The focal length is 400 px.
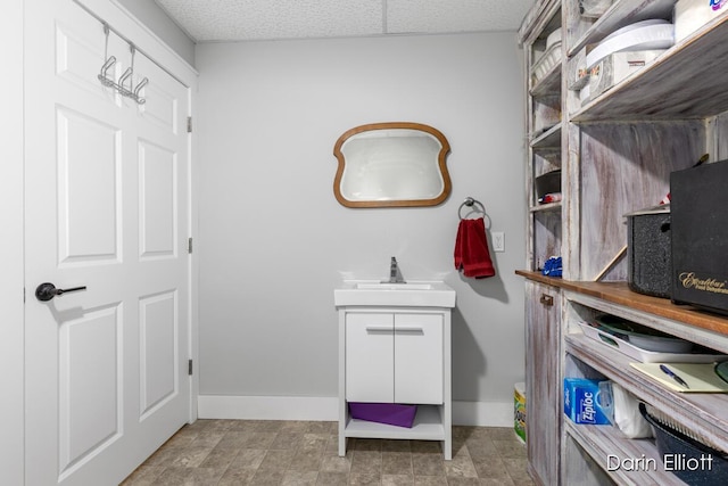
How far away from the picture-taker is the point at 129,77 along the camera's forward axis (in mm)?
1845

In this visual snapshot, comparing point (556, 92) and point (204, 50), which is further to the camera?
point (204, 50)

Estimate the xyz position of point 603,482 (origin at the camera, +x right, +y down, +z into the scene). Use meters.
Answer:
(0.89, 0.89, 1.49)

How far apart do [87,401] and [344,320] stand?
1105mm

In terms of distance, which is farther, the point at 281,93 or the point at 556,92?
the point at 281,93

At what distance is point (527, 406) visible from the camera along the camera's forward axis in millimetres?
1862

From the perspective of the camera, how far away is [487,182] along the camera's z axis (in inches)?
92.9

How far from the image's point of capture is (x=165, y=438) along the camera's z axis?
216 centimetres

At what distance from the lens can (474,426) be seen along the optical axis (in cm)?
236

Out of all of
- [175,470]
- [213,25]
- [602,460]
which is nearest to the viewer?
[602,460]

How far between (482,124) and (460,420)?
1744 mm

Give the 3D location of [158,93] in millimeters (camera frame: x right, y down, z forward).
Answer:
(-1067, -774, 2090)

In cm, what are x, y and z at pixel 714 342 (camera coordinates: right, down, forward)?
(72, 20, 83)

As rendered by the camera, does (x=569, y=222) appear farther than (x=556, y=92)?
No

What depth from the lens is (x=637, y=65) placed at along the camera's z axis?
3.80ft

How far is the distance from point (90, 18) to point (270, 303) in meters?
1.61

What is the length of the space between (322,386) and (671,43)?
224 centimetres

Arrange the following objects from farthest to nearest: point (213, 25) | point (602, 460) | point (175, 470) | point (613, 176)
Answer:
1. point (213, 25)
2. point (175, 470)
3. point (613, 176)
4. point (602, 460)

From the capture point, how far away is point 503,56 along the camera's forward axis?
2.35 meters

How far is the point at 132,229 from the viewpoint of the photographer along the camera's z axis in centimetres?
187

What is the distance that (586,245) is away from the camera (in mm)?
1500

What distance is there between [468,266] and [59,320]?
1.85m

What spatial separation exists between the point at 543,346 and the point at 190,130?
7.28 feet
